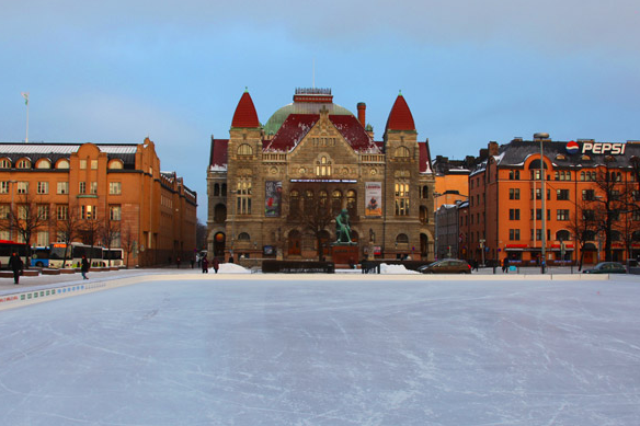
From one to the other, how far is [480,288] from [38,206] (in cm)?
6558

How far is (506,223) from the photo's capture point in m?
78.3

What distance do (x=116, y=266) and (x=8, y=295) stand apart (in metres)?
49.4

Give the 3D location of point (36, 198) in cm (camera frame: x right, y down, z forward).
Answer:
(-3500, -174, 7979)

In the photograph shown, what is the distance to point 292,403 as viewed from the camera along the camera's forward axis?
7429mm

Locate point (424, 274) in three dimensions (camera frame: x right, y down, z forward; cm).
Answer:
(685, 402, 4130)

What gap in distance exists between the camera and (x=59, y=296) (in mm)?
24468

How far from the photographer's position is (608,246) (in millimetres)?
55420

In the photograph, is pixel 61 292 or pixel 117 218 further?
pixel 117 218

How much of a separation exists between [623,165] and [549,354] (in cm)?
7654

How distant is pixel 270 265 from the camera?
49430 mm

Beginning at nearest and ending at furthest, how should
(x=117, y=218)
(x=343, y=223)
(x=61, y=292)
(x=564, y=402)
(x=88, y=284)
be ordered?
(x=564, y=402)
(x=61, y=292)
(x=88, y=284)
(x=343, y=223)
(x=117, y=218)

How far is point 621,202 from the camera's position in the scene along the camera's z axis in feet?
189

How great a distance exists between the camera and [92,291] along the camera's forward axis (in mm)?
28329

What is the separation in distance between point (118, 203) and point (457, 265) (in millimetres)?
47894

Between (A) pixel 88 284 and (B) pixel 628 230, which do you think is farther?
(B) pixel 628 230

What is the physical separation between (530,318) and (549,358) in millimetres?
5996

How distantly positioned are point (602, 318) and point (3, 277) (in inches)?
1222

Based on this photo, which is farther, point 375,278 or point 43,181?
point 43,181

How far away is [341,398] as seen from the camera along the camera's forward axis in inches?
302

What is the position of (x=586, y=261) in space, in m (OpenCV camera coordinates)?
(32.45, 5.87, 76.31)

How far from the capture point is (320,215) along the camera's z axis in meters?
75.5

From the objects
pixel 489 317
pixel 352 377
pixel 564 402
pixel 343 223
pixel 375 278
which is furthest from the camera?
pixel 343 223
